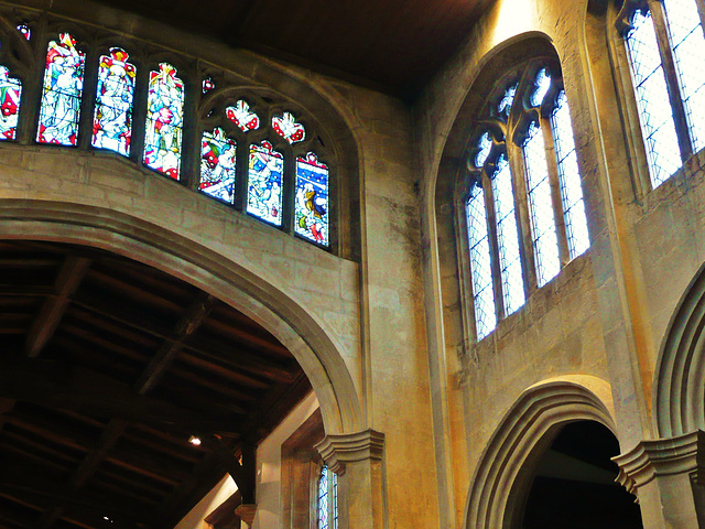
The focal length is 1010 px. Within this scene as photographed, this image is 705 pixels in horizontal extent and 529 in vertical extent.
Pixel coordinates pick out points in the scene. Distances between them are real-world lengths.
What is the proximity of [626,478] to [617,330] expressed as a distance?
3.18ft

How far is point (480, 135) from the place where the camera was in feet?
30.7

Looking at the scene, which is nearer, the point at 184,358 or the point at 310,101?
the point at 310,101

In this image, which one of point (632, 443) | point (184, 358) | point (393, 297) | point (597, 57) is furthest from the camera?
point (184, 358)

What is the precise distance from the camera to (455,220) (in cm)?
947

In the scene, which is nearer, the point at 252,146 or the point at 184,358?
the point at 252,146

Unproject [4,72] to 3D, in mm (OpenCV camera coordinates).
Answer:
(-3041, -1682, 8797)

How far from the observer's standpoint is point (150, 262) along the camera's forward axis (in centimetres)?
852

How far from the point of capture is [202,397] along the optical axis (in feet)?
42.8

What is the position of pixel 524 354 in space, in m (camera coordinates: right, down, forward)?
(1.35, 0.70, 7.86)

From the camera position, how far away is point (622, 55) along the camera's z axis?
24.8ft

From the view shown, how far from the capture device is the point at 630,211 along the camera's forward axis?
22.7ft

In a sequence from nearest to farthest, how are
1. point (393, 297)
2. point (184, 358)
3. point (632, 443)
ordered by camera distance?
point (632, 443), point (393, 297), point (184, 358)

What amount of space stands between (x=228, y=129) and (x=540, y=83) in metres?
2.96

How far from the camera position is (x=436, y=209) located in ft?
31.2

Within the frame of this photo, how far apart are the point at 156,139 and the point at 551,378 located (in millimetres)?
4124

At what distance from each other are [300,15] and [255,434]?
221 inches

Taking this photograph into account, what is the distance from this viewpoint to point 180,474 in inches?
599

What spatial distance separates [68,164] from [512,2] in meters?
4.04

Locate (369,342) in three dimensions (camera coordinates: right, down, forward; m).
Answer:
(0.15, 0.68, 8.77)

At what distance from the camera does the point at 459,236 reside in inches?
368

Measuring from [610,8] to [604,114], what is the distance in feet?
3.04

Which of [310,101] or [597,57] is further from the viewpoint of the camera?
[310,101]
